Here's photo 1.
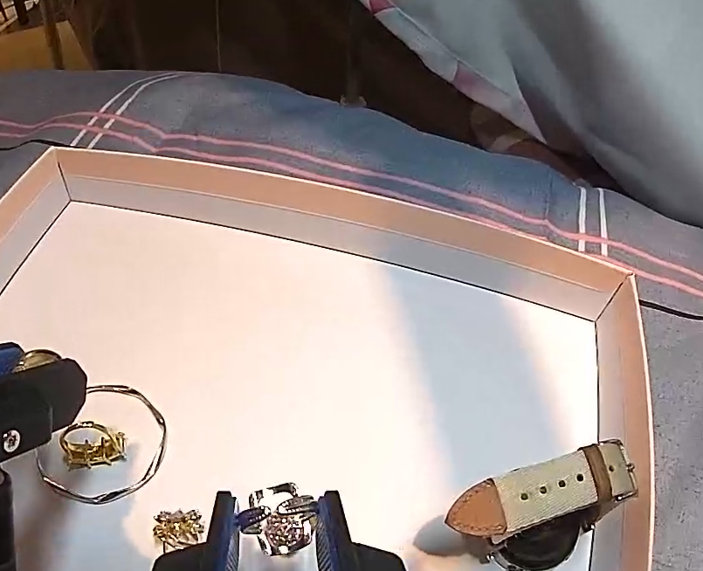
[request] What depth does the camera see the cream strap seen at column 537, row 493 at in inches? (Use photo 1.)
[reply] 5.3in
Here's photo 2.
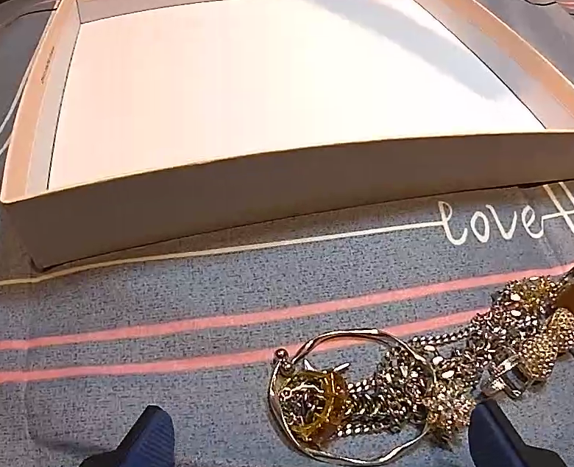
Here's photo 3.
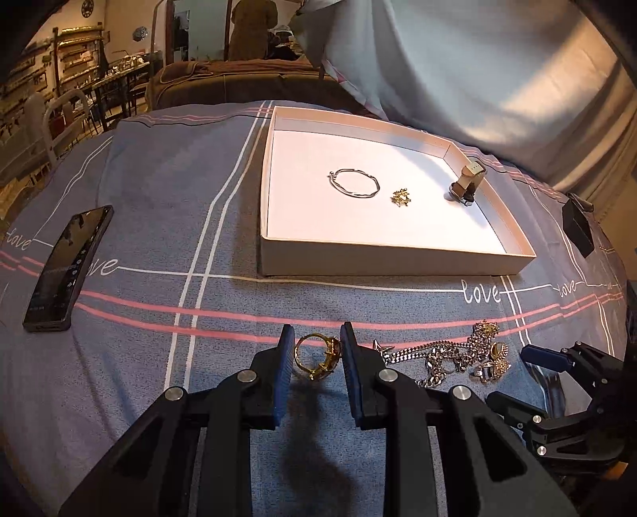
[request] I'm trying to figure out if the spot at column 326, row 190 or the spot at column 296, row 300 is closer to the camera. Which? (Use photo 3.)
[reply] the spot at column 296, row 300
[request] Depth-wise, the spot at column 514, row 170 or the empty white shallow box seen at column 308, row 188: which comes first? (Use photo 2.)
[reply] the empty white shallow box seen at column 308, row 188
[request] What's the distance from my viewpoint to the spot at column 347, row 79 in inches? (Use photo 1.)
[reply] 20.8in
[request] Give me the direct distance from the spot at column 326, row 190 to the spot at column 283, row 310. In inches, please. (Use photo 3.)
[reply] 5.2in
